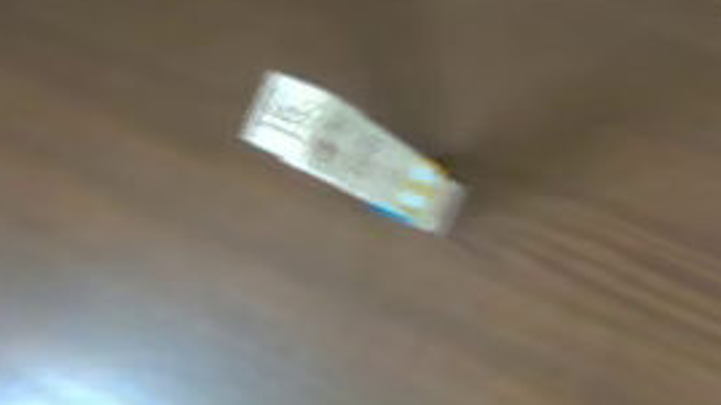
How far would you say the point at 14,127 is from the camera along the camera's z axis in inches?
24.96

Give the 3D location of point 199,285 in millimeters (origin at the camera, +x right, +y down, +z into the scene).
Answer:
(-95, 51, 540)

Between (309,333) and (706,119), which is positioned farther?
(309,333)

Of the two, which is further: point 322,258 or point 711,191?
point 322,258

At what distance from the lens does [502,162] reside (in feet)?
1.53

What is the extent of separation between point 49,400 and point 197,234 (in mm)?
148

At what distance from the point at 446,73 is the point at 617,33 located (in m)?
0.10

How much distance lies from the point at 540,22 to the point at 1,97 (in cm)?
38.9

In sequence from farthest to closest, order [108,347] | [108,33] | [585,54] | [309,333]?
[108,33] > [108,347] > [309,333] > [585,54]

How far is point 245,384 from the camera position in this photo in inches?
20.21

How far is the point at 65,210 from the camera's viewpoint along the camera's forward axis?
1.968 feet

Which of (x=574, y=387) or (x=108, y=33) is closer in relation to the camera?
(x=574, y=387)

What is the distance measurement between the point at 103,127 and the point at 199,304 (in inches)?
5.70

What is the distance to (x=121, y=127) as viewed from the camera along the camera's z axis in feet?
1.94

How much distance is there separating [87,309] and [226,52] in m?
0.19

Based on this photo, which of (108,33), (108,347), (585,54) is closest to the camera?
(585,54)

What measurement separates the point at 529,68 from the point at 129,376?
30.6cm

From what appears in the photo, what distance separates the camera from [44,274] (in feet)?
1.96

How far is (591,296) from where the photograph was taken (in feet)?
1.41

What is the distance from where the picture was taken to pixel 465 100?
1.582 feet

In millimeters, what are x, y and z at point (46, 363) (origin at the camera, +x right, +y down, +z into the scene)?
(-199, 104, 583)

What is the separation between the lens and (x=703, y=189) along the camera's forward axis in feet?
1.36

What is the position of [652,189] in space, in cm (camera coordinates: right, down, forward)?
(14.8, -0.7, 42.6)
